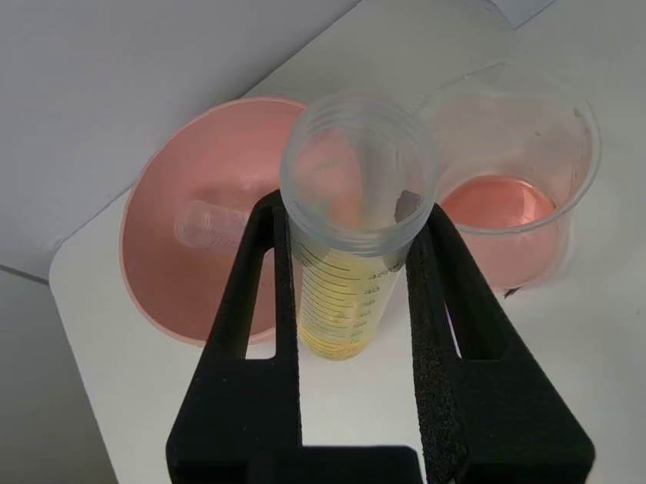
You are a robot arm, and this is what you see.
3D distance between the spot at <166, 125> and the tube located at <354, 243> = 32 centimetres
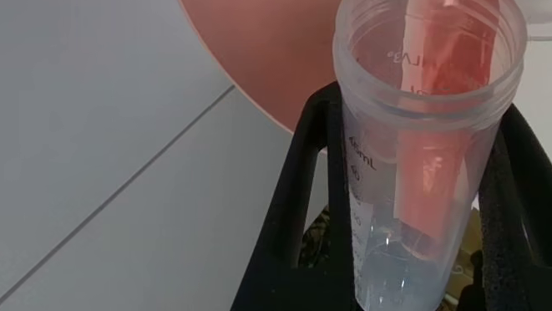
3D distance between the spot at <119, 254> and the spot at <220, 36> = 23 centimetres
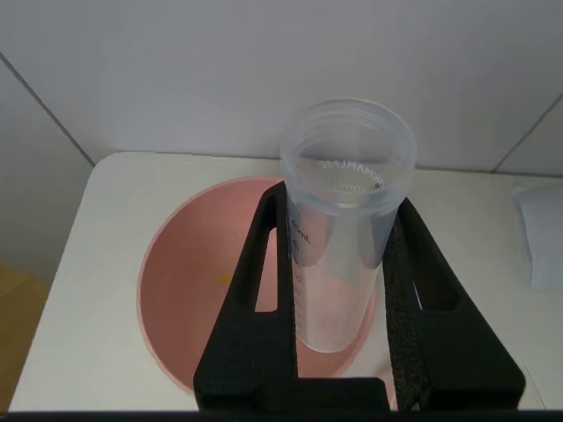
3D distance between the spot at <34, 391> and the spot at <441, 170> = 39 centimetres
